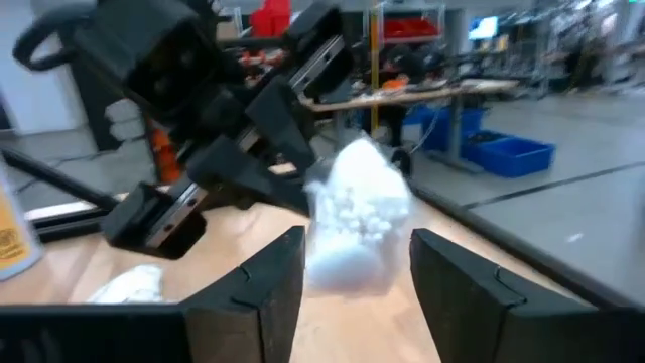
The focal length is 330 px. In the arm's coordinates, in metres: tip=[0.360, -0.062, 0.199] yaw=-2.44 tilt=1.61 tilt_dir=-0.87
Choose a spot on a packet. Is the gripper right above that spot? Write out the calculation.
Packet: at (352, 211)
Where the gripper would land: below the picture
Offset right in the picture ≈ 0.001 m
Offset up in the picture ≈ 0.024 m
Picture right, in the arm's axes = (cos(yaw), sin(yaw)) = (cos(-2.44), sin(-2.44)) = (-0.764, -0.645)
Picture up, in the arm's axes = (-sin(yaw), cos(yaw)) = (0.645, -0.764)
Move = offset right × picture right + offset up × picture up = 0.001 × (-0.764, -0.645) + 0.024 × (0.645, -0.764) = (0.015, -0.019) m
Target = tip + move = (0.360, -0.062) + (0.015, -0.019) = (0.375, -0.081) m
Distance to move = √(0.015² + (-0.019)²) = 0.024 m
Lined up (within 0.02 m)? 0.024 ≥ 0.02, so no
